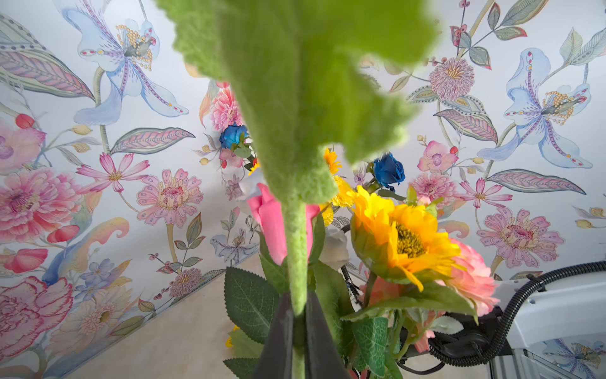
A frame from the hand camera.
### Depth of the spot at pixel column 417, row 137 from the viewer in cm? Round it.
64 centimetres

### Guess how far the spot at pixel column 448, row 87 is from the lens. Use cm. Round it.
57 centimetres

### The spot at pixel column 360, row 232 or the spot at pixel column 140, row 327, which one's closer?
the spot at pixel column 360, row 232

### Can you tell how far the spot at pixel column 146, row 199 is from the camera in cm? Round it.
47 centimetres

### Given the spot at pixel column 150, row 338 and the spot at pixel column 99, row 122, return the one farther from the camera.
the spot at pixel column 150, row 338

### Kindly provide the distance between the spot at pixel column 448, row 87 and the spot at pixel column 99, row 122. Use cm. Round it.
79 centimetres

